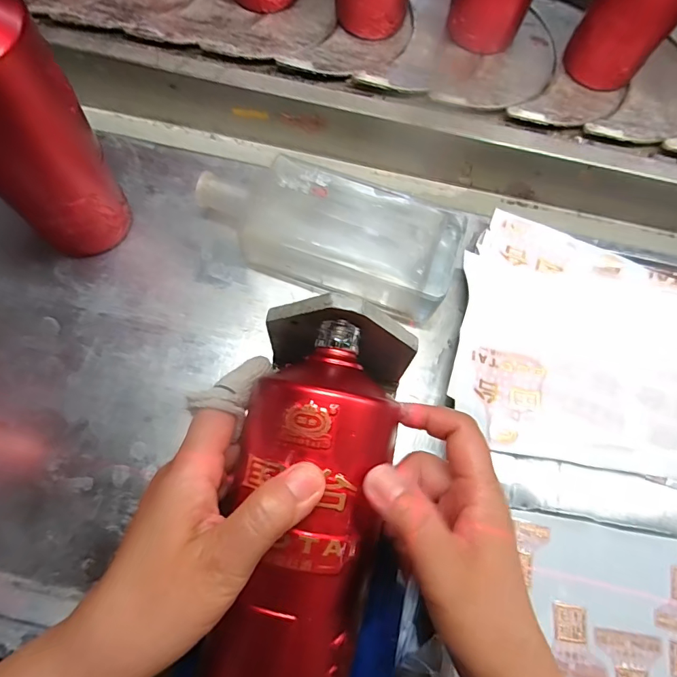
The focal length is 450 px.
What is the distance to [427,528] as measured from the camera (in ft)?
0.645

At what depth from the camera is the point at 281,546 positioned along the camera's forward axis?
204mm

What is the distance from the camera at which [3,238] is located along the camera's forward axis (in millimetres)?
369

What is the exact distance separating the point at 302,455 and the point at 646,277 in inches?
14.58

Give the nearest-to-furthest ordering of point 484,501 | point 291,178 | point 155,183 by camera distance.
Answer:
1. point 484,501
2. point 291,178
3. point 155,183

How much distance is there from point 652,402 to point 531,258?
15.3 centimetres

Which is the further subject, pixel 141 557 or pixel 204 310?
pixel 204 310

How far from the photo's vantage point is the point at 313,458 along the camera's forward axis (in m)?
0.210

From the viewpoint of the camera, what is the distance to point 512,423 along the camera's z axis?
1.153ft

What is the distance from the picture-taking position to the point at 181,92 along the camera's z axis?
0.446 metres

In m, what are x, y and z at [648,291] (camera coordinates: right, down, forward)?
(0.278, -0.042, 0.402)

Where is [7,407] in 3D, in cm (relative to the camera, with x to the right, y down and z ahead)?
(-24.7, 5.1, 33.5)

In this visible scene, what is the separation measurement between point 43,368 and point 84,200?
13.3cm

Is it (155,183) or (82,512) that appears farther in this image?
(155,183)

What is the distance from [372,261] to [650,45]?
0.341m

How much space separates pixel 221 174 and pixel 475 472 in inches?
13.62

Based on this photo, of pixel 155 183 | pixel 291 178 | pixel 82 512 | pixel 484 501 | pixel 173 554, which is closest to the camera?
pixel 173 554

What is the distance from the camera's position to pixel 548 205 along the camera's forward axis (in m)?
0.473

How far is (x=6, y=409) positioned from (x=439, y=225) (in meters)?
0.362

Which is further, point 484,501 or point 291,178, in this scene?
point 291,178

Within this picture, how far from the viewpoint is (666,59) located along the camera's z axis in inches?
18.66

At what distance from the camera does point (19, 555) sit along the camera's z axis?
304mm

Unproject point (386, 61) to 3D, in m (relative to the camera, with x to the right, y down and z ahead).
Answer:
(0.049, -0.282, 0.457)
